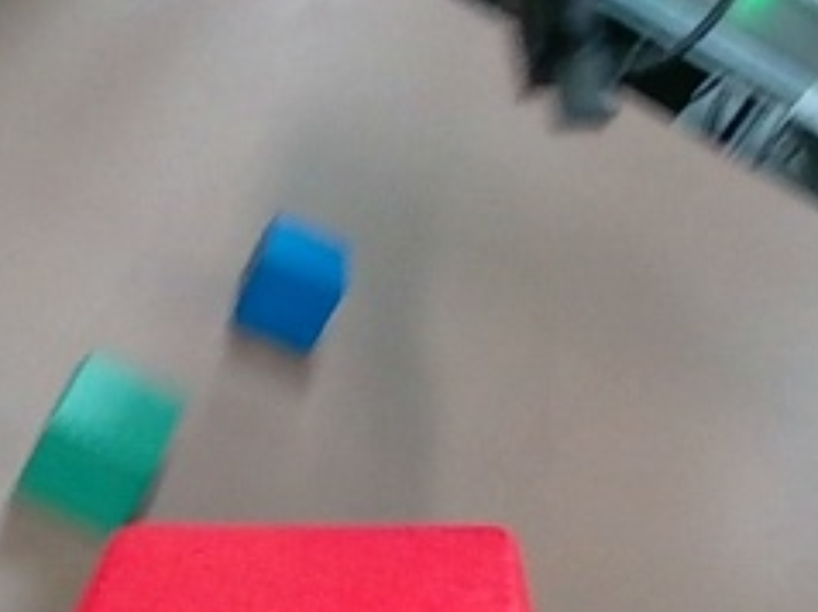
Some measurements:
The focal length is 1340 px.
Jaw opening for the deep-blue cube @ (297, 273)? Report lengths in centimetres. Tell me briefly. The true width of the deep-blue cube @ (297, 273) is 5.4 centimetres.
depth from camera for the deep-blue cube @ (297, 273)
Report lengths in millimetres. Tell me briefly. The deep-blue cube @ (297, 273) lies at roughly 742 millimetres from the camera.
